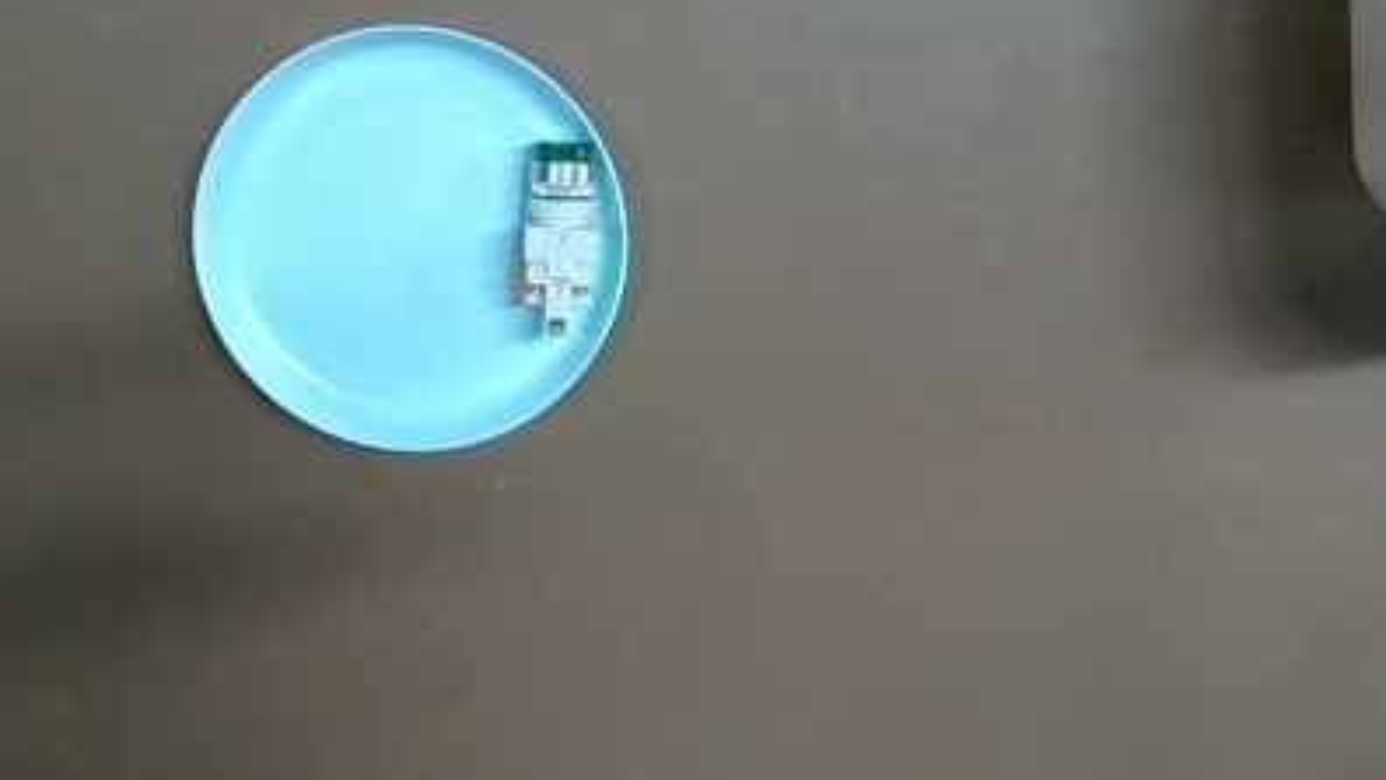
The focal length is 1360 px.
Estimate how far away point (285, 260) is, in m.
0.59
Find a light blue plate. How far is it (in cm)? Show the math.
Pixel: (358, 215)
Edges: (194, 237), (624, 237)
Size in pixels = 624 - 194 = 430 px
True size ≈ 18.4 cm
Depth = focal length × true size / size in pixels = 1360 × 18.4 / 430 = 58.2 cm
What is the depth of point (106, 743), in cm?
64.8
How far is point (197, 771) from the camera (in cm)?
65.4
